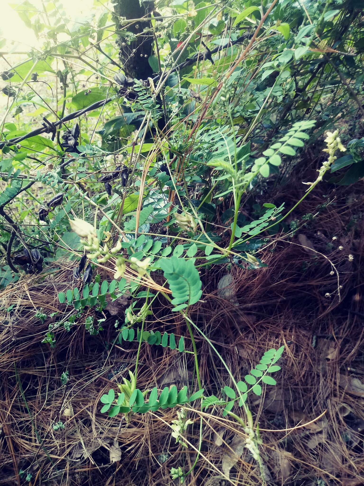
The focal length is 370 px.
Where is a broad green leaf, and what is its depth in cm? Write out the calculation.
Position in the image: (87, 98)
Opposite edges: (71, 103), (103, 92)
Size in pixels = √((103 - 71)² + (103 - 92)²) = 34 px
Physical size ≈ 5.8 cm
Depth = focal length × physical size / size in pixels = 370 × 5.8 / 34 = 63.1 cm
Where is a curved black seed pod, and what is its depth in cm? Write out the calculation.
Position in the image: (71, 139)
Opposite edges: (69, 151), (75, 123)
Size in pixels = √((75 - 69)² + (151 - 123)²) = 29 px
Physical size ≈ 4.0 cm
Depth = focal length × physical size / size in pixels = 370 × 4.0 / 29 = 51.0 cm
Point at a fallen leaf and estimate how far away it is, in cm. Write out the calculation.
Position in the image: (233, 454)
Opposite edges: (224, 474), (240, 436)
Size in pixels = √((240 - 224)² + (474 - 436)²) = 41 px
Physical size ≈ 5.0 cm
Depth = focal length × physical size / size in pixels = 370 × 5.0 / 41 = 45.1 cm
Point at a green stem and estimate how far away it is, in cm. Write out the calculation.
Position in the image: (140, 336)
Opposite edges: (136, 386), (148, 287)
Size in pixels = √((148 - 136)² + (386 - 287)²) = 100 px
Physical size ≈ 10.3 cm
Depth = focal length × physical size / size in pixels = 370 × 10.3 / 100 = 38.1 cm
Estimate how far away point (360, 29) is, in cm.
50.0
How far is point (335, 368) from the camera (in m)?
0.474
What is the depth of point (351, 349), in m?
0.479
